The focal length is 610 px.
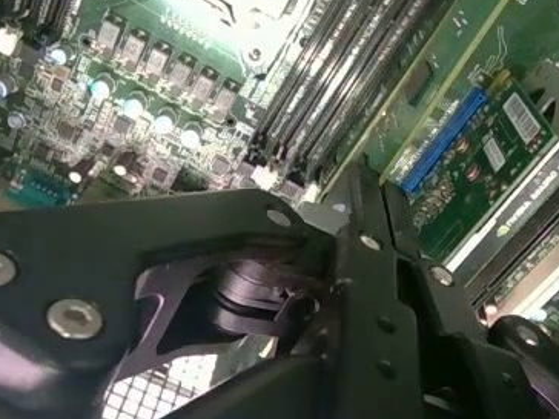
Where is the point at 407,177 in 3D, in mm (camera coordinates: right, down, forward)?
(56, -14, 263)

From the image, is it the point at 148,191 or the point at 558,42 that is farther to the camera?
the point at 148,191

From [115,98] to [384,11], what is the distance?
0.120m

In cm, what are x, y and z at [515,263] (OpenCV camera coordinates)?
(11.1, 2.5, 27.9)

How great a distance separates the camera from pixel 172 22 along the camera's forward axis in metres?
0.249

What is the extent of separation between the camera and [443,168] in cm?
24.6

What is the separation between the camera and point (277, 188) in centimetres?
27.6

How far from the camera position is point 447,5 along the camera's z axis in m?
0.232

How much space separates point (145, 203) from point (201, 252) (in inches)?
0.51

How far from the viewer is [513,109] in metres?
0.213

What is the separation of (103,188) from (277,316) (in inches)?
7.30

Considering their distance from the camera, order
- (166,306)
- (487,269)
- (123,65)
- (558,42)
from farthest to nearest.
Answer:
(487,269) → (123,65) → (558,42) → (166,306)

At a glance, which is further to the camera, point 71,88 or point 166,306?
point 71,88

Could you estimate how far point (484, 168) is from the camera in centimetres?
21.3

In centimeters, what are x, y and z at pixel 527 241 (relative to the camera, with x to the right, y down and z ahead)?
(11.6, 1.5, 27.6)

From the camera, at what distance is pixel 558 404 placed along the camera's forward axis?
0.349 ft

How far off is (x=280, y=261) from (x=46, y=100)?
0.193 m

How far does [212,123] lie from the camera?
0.886ft

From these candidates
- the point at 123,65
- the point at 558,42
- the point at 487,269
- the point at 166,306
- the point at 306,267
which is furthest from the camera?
the point at 487,269

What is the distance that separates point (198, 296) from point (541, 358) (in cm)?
6.7

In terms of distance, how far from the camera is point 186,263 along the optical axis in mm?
98

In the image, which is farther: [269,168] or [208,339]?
[269,168]

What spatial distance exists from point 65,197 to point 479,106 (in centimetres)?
18.8
